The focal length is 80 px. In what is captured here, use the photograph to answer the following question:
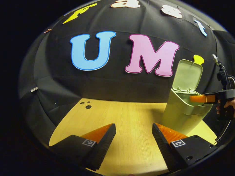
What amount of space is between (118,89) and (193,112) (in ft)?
1.668

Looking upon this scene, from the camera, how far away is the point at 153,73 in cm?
49.4

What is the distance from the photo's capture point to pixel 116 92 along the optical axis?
61.3cm

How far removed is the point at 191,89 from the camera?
0.317 metres

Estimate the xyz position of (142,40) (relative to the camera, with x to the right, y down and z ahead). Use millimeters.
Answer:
(134, -338, 381)

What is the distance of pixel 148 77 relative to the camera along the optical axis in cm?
51.7

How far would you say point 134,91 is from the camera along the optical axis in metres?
0.592

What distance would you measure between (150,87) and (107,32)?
1.758 feet

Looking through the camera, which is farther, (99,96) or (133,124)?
(99,96)

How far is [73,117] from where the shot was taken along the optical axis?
46.4cm

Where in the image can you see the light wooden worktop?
[123,114]

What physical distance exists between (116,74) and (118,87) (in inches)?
4.65

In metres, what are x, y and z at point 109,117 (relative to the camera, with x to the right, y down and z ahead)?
(-0.061, 0.225, 0.498)

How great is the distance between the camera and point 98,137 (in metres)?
0.092

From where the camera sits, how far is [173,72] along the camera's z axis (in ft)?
1.489

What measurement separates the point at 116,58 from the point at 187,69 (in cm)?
42.8

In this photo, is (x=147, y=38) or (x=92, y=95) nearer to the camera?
(x=147, y=38)

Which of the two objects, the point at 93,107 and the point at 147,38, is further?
the point at 93,107
